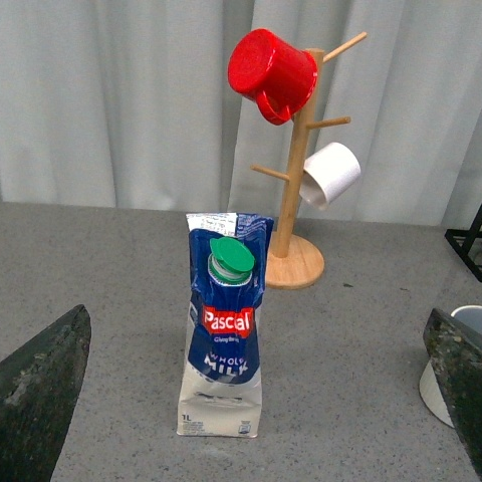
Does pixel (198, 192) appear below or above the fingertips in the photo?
above
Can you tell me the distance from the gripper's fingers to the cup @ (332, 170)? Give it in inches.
17.7 in
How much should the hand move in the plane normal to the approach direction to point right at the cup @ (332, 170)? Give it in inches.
right 5.4 in / down 4.1 in
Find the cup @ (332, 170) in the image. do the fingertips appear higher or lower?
lower
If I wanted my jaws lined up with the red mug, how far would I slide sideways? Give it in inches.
right 1.8 in
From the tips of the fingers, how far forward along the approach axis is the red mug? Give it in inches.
13.4 in
